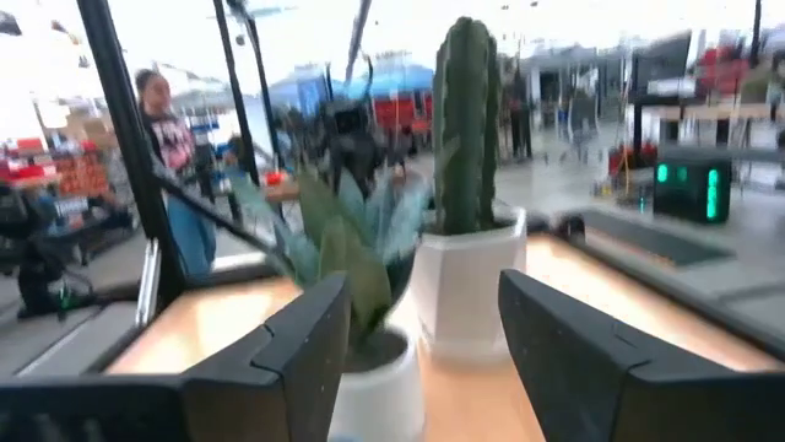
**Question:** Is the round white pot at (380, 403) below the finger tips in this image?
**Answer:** Yes

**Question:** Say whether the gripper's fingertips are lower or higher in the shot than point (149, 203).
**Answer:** Lower

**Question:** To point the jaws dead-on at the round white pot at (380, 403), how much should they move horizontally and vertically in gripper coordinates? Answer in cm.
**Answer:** Left 1.7 cm / down 18.4 cm

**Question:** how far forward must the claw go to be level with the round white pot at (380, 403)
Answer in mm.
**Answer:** 140 mm

